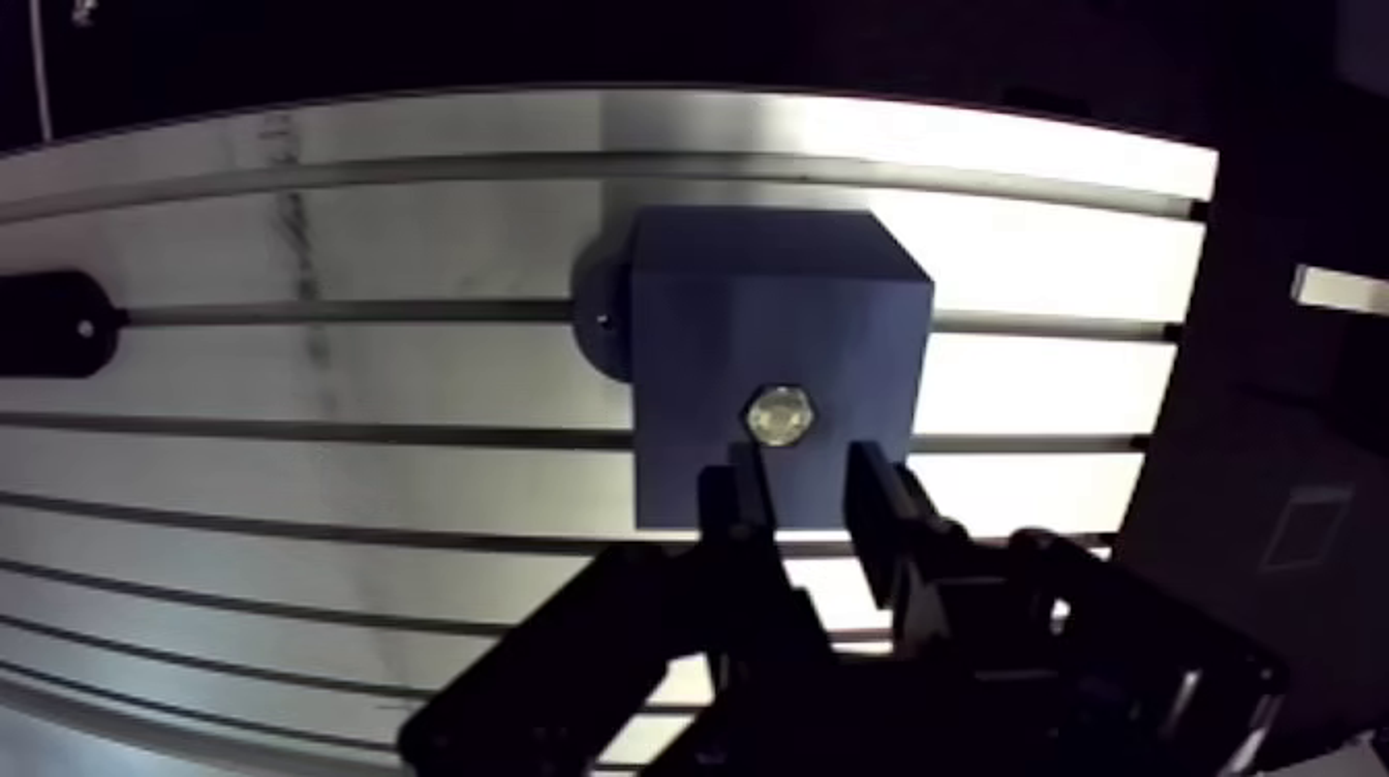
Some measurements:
### Hey, how wide's the small shiny bolt at (778, 416)? Use centimetres.
For the small shiny bolt at (778, 416), the width is 1.7 cm.

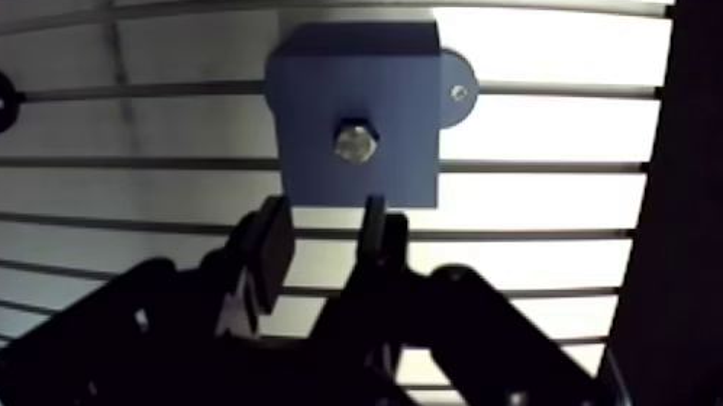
### Hey, how wide's the screw at (357, 142)? Use centimetres.
For the screw at (357, 142), the width is 1.8 cm.

